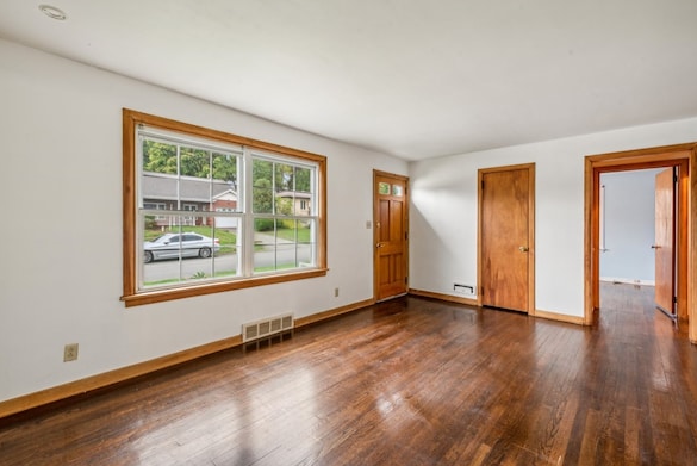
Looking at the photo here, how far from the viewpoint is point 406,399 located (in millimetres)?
2319

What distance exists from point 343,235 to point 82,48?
10.8ft

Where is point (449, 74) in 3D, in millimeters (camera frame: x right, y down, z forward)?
(776, -1222, 2491)

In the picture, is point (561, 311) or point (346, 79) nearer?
point (346, 79)

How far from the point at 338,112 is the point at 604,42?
2121mm

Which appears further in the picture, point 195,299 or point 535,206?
point 535,206

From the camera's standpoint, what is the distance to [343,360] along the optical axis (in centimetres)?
297

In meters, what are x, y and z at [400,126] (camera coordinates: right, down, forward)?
(0.61, -1.25, 3.81)

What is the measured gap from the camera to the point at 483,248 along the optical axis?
4.96 meters

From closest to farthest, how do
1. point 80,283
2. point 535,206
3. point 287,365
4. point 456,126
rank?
1. point 80,283
2. point 287,365
3. point 456,126
4. point 535,206

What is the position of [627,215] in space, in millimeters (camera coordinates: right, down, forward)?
(5704, -375, 6820)

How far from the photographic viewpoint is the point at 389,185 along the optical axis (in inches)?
215

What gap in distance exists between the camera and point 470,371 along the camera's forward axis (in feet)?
9.14

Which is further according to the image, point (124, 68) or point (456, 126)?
point (456, 126)

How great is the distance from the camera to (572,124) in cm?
373

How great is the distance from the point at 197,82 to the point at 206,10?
1.00 m

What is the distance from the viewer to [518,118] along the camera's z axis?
11.5 ft

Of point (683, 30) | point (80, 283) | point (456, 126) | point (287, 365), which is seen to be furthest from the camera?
point (456, 126)

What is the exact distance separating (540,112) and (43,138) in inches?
168

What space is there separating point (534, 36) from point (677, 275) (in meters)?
4.33

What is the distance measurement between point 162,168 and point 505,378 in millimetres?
3403

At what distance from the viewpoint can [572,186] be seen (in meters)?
4.23

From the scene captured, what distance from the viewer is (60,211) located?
87.7 inches
